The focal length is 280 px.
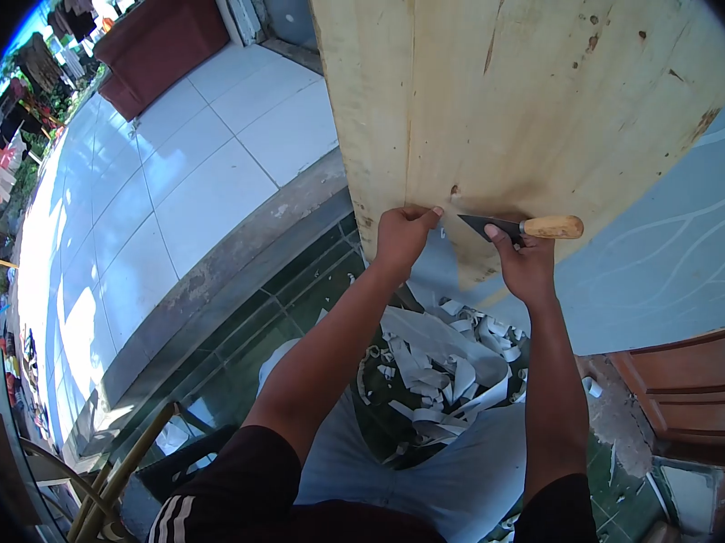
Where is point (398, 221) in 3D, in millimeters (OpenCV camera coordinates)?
(51, -70, 385)

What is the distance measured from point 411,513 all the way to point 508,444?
228 millimetres

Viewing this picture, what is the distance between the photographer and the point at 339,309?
363 millimetres

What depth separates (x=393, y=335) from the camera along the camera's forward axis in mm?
822

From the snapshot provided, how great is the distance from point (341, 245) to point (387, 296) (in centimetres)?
56.7

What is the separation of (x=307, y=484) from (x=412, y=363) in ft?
1.592

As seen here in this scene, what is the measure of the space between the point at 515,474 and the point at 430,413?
366mm

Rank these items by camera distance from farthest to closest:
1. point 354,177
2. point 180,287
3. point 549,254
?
point 180,287 → point 354,177 → point 549,254

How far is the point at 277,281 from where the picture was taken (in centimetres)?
86.4

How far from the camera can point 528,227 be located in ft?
0.899

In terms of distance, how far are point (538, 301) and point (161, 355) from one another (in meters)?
0.928

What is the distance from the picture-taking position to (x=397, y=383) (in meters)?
0.771

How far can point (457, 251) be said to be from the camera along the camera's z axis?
51.7 centimetres

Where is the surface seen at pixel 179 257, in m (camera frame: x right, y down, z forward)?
(-0.563, -0.045, 0.724)

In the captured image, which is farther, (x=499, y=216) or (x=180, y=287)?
(x=180, y=287)

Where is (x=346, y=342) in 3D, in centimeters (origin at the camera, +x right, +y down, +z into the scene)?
(-2.1, 9.3, 35.9)

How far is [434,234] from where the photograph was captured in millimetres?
513

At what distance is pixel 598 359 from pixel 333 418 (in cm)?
92.1

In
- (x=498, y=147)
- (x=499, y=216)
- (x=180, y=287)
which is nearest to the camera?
(x=498, y=147)

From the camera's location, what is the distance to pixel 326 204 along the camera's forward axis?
73.5 centimetres

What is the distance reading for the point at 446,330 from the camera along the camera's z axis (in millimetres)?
797

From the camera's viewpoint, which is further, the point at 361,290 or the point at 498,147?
the point at 361,290
